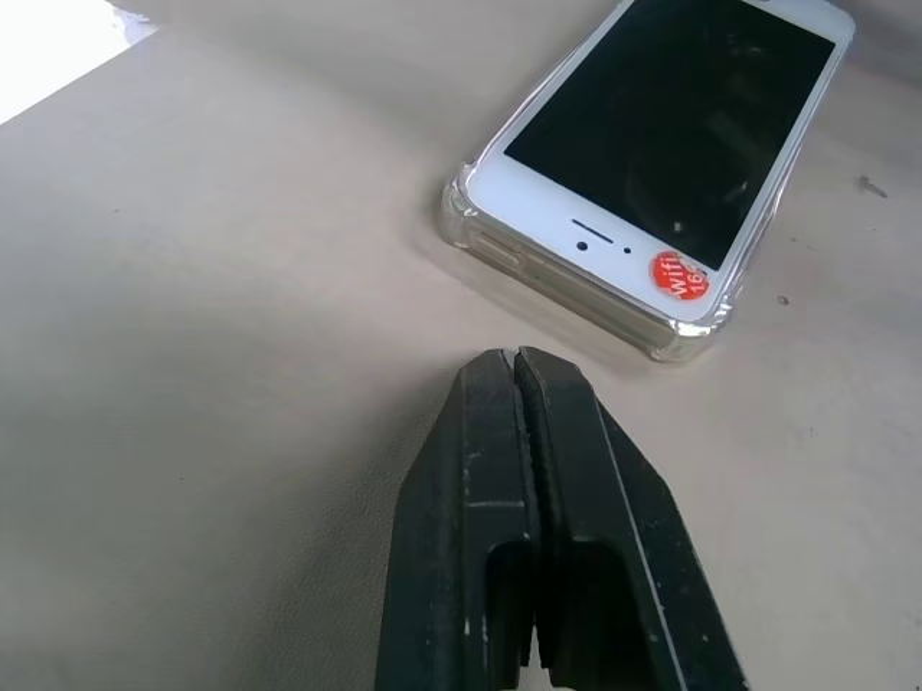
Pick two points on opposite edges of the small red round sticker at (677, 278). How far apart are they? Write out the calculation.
True size ≈ 1.2 cm
Opposite edges: (652, 260), (702, 296)
Apparent size = √((702 − 652)² + (296 − 260)²) = 62 px
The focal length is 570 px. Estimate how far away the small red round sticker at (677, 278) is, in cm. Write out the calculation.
Distance = focal length × true size / apparent size = 570 × 1.2 / 62 = 11.0 cm
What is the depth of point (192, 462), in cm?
9.3
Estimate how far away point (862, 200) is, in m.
0.135
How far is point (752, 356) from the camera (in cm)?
11.5
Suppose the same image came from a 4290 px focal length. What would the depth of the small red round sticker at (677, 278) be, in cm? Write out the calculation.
Distance = focal length × true size / apparent size = 4290 × 1.2 / 62 = 83.0 cm
